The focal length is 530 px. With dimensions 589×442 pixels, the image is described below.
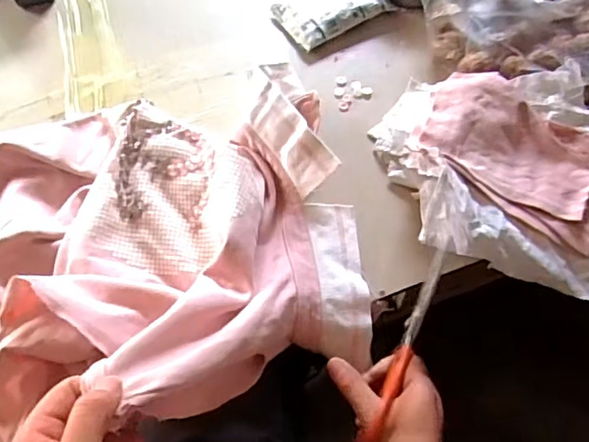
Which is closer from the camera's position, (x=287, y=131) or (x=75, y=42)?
(x=287, y=131)

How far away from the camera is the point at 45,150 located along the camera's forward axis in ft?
1.86

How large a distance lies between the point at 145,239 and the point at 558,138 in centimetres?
44.3

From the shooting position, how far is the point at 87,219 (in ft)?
1.67

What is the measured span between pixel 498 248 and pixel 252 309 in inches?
9.80

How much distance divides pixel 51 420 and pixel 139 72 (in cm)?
46.6

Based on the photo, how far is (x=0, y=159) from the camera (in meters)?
0.57

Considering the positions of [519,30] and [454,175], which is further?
[519,30]

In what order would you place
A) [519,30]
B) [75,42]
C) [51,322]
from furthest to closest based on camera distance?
1. [75,42]
2. [519,30]
3. [51,322]

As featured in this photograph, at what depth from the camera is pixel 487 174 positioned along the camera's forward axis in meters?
0.54

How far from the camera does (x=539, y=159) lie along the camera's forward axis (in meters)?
0.56

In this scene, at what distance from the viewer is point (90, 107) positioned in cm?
63.6

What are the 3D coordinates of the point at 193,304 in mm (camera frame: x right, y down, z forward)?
(-77, 64, 411)

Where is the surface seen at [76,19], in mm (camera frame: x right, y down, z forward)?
(-283, -262, 706)

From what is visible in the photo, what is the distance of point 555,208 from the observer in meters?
0.53

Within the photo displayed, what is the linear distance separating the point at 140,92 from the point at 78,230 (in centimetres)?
21.5

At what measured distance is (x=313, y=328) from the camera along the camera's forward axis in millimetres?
485

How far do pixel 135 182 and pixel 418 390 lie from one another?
1.082ft

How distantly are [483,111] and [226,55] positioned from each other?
0.32 meters

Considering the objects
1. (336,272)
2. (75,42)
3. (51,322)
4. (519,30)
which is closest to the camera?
(51,322)

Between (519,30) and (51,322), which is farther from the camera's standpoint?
(519,30)

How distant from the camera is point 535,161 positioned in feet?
1.84

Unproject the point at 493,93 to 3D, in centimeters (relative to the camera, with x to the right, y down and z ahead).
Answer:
(21.5, -13.8, 57.1)
